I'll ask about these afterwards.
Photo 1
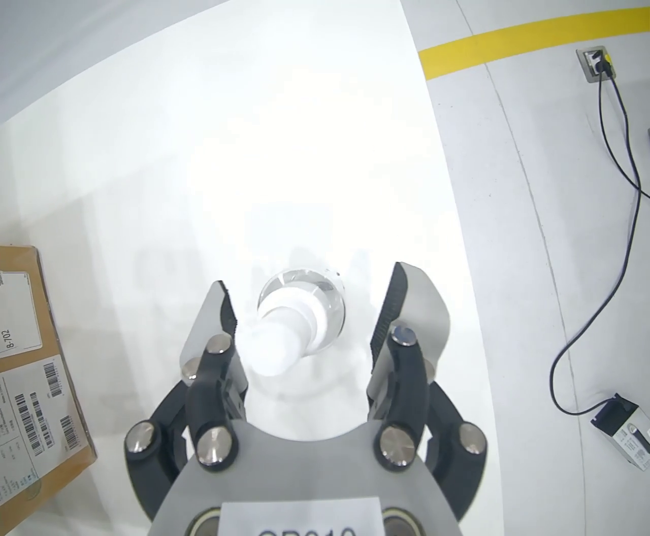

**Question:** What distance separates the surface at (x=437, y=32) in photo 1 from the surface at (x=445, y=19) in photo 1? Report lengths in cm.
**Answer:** Best guess: 5.8 cm.

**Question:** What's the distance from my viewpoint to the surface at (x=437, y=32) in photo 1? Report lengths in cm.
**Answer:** Close to 74.5 cm.

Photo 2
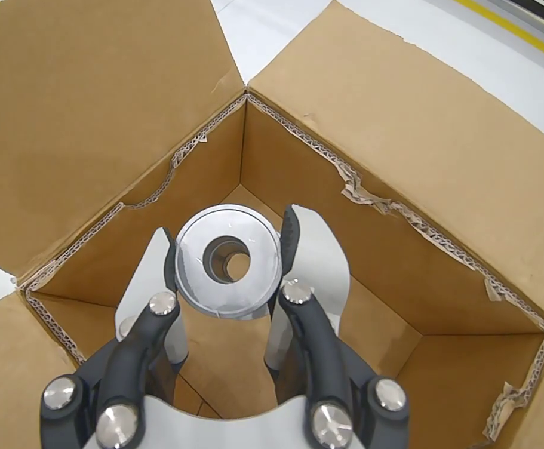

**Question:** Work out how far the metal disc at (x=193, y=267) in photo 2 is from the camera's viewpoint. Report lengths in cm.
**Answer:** Close to 10.7 cm.

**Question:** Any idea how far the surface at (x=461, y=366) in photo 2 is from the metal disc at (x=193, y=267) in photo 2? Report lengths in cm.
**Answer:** Somewhere around 27.6 cm.

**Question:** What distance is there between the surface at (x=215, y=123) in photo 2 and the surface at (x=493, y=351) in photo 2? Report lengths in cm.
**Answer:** Estimated: 29.5 cm.

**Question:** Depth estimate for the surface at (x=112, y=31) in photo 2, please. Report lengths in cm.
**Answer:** It's 15.7 cm away.

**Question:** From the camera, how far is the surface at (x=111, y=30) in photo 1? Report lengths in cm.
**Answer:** Depth: 81.3 cm.

